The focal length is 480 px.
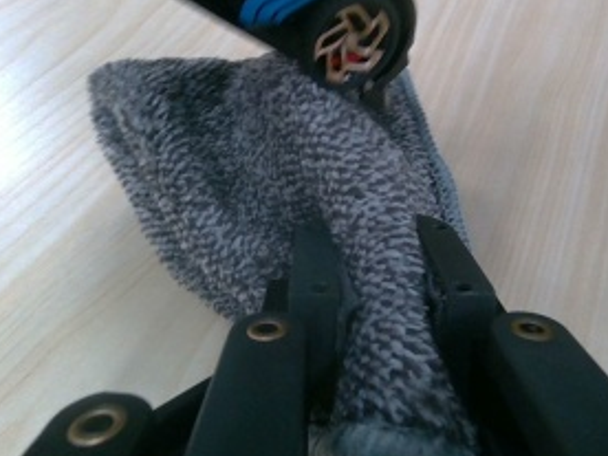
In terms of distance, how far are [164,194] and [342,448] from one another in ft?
0.20

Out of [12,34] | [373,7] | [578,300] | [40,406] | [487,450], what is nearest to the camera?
[487,450]

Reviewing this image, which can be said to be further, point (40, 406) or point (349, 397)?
point (40, 406)

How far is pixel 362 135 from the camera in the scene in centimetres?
9.5

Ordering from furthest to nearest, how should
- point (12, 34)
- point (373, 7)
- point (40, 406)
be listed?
point (12, 34) > point (40, 406) > point (373, 7)

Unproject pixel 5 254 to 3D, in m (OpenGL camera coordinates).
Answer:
(-0.094, -0.008, -0.154)

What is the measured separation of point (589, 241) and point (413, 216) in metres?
0.12

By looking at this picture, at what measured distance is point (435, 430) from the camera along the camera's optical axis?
65 millimetres

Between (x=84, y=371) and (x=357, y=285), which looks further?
(x=84, y=371)

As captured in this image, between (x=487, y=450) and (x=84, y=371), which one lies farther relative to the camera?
(x=84, y=371)

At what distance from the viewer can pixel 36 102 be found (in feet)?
0.63

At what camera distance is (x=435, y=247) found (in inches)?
3.29

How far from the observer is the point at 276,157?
99mm

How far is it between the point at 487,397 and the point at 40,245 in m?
0.14

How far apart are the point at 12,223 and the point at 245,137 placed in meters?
0.10

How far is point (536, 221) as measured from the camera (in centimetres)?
17.4

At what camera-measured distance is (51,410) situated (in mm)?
129

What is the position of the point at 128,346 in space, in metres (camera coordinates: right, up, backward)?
(-0.050, -0.034, -0.140)

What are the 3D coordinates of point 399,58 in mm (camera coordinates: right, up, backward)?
(21, 37, -102)

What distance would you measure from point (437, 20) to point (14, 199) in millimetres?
209

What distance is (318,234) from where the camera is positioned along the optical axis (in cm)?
9.1

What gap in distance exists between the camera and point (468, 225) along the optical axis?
6.74 inches

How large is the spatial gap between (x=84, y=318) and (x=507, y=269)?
137 mm
